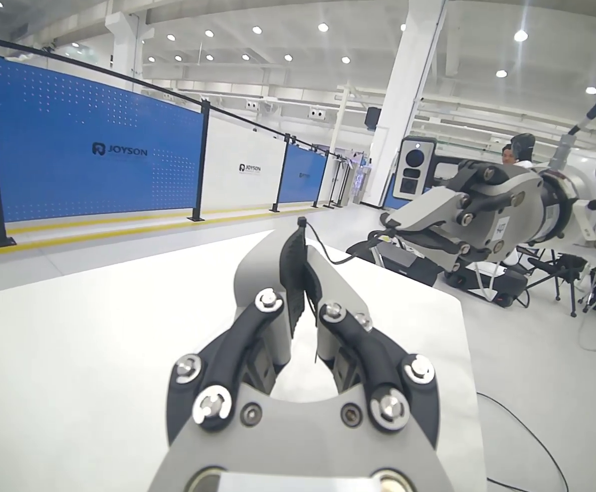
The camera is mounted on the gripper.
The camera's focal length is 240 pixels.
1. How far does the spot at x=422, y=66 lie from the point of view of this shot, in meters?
4.853 m.
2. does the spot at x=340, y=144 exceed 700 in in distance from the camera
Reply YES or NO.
NO.
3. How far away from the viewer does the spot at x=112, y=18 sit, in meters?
5.214 m.
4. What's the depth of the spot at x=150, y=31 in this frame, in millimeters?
5681 mm.
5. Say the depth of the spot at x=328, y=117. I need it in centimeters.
665.5 cm.
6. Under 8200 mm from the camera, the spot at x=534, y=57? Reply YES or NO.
YES.
